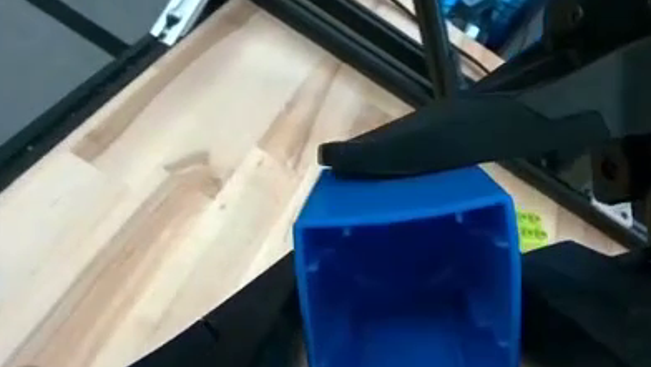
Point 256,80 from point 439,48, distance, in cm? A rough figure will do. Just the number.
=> 16
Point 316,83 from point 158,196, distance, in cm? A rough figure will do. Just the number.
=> 19
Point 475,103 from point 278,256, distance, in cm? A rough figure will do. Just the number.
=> 27
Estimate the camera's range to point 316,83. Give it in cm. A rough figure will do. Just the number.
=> 48
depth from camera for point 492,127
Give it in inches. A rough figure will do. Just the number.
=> 4
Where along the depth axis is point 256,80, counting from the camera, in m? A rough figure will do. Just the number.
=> 0.45
